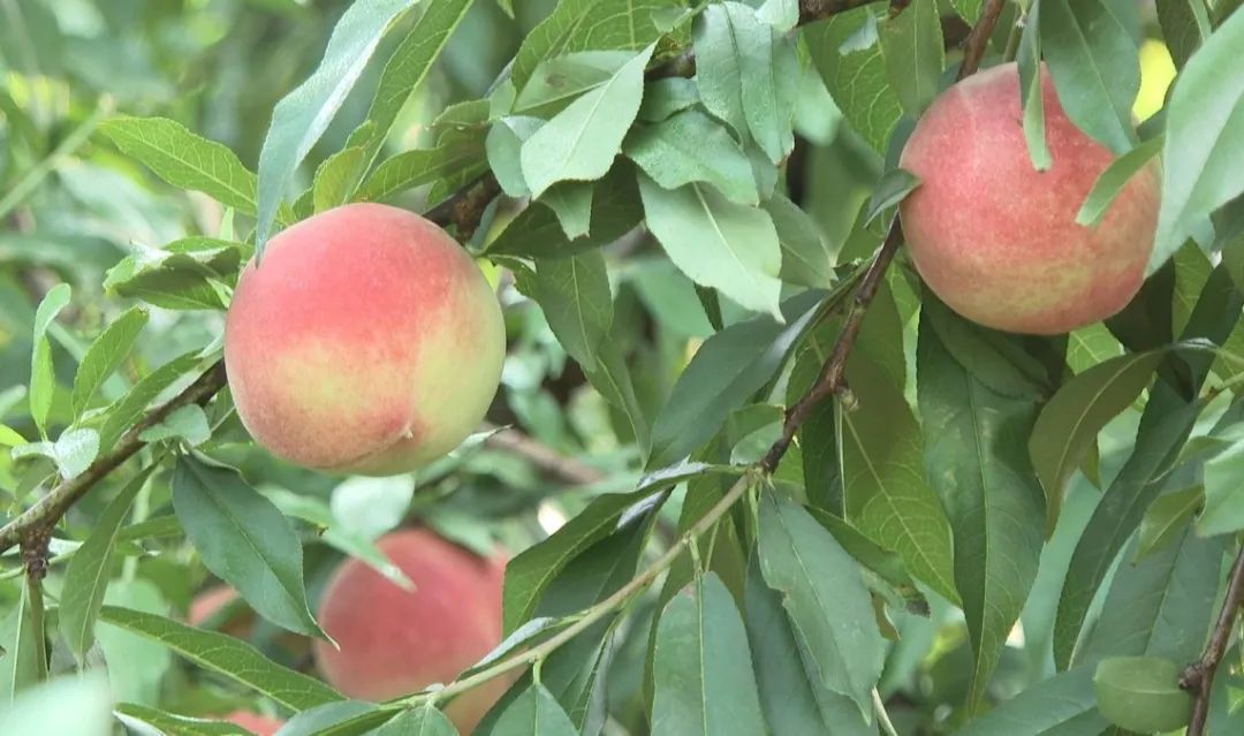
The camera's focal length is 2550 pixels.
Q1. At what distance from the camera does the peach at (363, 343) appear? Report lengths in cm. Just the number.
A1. 65.6

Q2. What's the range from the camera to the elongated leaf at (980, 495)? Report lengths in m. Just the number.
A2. 0.687

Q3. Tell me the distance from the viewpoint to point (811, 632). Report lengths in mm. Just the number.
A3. 636

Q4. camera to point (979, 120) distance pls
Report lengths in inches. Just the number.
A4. 25.5

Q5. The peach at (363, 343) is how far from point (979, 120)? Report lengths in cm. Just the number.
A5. 16.8

